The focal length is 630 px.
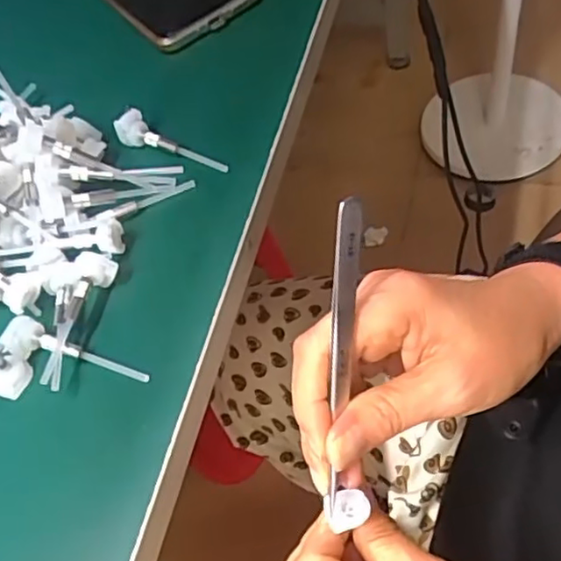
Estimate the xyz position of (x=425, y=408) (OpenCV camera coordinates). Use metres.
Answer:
(0.058, 0.051, 0.245)

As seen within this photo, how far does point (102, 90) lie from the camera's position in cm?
51.3

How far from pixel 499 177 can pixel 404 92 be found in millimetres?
350

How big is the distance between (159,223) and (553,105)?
3.846ft

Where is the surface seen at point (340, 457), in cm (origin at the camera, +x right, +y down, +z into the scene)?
(2.3, 6.8, 23.8)

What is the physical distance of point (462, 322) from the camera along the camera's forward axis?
0.815ft

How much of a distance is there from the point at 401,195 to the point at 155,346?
1081 millimetres

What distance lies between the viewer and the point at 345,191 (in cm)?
125.2

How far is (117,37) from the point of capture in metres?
0.50

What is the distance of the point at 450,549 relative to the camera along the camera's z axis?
43.4 centimetres

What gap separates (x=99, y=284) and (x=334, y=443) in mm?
146

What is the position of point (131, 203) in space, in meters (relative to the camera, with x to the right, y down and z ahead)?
(-0.077, -0.039, 0.347)

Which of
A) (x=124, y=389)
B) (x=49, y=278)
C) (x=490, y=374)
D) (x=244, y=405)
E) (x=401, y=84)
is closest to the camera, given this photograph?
(x=490, y=374)

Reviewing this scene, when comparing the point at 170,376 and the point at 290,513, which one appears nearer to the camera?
the point at 170,376

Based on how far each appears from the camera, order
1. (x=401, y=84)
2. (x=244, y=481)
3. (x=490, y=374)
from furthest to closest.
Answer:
(x=401, y=84), (x=244, y=481), (x=490, y=374)

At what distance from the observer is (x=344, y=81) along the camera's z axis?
1.33 metres

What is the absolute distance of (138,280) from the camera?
0.33 m

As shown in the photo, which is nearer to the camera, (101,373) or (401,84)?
(101,373)

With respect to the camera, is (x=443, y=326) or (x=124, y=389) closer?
(x=443, y=326)

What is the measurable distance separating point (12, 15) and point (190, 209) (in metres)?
0.25

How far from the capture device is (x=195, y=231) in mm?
341

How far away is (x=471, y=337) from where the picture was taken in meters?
0.25

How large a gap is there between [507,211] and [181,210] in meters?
0.99
